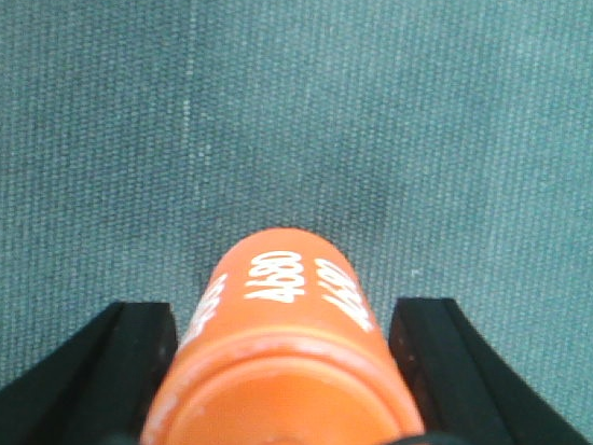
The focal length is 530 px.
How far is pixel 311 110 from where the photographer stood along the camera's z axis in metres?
0.150

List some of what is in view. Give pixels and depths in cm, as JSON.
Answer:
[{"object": "orange cylinder", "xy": [286, 379], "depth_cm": 8.0}]

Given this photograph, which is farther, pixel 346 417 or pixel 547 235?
pixel 547 235

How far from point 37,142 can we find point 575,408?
0.578 ft

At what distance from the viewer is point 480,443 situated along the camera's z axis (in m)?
0.072

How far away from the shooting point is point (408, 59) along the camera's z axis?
0.148 metres

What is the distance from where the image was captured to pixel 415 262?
6.24 inches

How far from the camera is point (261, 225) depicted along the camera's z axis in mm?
156

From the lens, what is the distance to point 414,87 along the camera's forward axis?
0.149 m

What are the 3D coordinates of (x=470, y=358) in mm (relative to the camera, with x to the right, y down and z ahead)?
(28, 22, 90)

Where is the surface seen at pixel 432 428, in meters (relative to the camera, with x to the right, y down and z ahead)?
(0.019, 0.029, 0.079)

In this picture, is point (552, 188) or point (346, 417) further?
point (552, 188)

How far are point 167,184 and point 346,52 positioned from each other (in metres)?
0.064

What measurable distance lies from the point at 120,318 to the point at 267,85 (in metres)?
0.079

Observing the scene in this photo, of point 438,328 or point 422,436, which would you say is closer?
point 422,436

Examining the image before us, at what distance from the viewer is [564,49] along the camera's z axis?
0.146 m

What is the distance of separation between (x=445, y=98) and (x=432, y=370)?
0.287ft

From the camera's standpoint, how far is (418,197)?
0.155 m
